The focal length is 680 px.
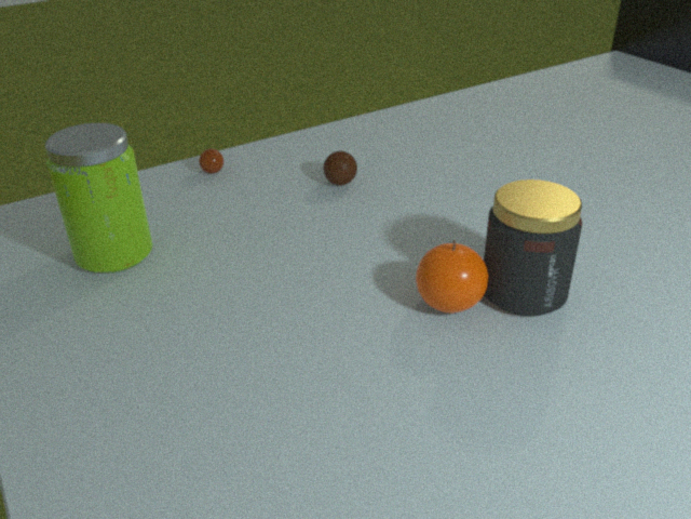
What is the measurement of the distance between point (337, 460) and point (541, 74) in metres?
0.907

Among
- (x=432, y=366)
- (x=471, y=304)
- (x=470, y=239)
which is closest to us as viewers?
(x=432, y=366)

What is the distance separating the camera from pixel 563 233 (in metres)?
0.580

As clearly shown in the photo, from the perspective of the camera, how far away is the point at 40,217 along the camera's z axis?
800 mm

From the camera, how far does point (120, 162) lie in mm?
649

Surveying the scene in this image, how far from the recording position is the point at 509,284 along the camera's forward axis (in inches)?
24.04

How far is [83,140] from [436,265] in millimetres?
355

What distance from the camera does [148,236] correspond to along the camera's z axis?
715mm

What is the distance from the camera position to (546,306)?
61.6cm

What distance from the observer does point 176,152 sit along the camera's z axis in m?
2.436

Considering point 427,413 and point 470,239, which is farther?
point 470,239

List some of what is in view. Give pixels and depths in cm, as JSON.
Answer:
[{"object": "jar", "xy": [99, 197], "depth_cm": 64.8}, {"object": "ball", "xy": [340, 168], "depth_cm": 82.4}]

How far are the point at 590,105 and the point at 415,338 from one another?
638 mm

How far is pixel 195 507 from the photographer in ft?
1.519

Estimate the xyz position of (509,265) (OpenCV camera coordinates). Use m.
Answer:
(0.145, 0.005, 0.601)

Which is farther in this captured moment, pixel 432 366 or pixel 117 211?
pixel 117 211

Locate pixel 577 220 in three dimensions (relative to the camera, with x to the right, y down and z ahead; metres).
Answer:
(0.199, -0.034, 0.584)

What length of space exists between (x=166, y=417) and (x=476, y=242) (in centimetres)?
37.5
